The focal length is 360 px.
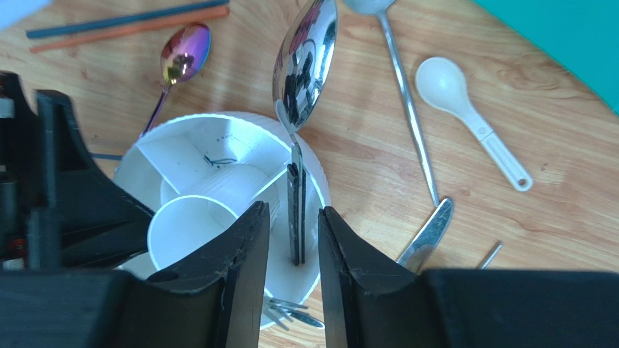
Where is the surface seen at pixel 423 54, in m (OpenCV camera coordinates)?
(0.090, -0.094, 0.282)

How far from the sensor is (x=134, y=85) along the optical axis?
30.9cm

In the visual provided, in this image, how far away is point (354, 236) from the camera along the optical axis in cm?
10.7

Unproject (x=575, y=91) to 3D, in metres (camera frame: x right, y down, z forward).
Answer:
(0.204, -0.064, 0.278)

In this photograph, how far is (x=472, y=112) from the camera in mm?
278

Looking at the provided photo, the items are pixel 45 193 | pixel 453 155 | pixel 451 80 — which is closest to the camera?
pixel 45 193

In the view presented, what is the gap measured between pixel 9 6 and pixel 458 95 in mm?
281

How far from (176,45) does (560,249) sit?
0.364 meters

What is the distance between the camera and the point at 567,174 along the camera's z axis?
29.1 centimetres

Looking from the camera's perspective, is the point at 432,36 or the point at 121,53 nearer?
the point at 432,36

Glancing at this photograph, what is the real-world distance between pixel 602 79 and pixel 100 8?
15.96 inches

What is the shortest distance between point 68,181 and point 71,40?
0.666ft

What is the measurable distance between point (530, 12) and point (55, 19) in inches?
15.24

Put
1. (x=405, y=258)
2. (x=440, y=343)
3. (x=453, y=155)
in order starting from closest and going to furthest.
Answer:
1. (x=440, y=343)
2. (x=453, y=155)
3. (x=405, y=258)

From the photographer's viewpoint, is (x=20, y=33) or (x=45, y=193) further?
(x=20, y=33)

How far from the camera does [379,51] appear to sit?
285 mm

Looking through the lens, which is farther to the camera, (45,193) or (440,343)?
(45,193)

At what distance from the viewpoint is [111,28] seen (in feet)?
0.983

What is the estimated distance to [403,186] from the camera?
1.001 feet

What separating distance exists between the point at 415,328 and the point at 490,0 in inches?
11.05

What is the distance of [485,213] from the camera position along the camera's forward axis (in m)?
0.304

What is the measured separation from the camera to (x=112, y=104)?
314mm

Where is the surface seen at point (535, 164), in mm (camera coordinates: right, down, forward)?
(182, -8, 292)
